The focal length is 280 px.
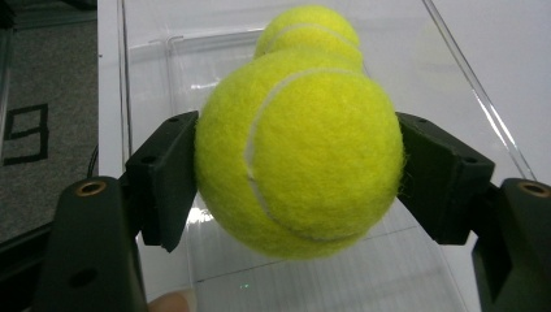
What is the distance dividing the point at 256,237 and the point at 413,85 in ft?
0.647

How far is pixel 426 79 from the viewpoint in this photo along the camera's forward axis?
22.8 centimetres

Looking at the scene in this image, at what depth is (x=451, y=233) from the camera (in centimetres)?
8.4

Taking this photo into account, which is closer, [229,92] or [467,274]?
[229,92]

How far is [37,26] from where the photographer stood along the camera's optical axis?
3.453 ft

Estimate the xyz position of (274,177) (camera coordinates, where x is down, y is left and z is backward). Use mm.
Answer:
(6, 0, -80)

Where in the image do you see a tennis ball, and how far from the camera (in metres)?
(299, 152), 0.078 metres

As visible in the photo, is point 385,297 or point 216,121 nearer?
point 216,121

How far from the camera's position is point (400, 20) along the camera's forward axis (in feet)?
0.832

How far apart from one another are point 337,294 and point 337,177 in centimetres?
11.1

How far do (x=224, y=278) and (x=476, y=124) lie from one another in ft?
0.699

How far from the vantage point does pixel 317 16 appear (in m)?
0.149

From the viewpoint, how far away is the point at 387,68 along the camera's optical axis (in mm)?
230

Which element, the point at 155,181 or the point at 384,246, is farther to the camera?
the point at 384,246

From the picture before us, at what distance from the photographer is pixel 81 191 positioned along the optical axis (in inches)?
2.87

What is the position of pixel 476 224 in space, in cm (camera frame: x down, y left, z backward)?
(1.9, -5.7, -7.9)

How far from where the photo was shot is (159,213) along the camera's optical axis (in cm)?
7.8

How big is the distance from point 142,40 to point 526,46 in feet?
1.091
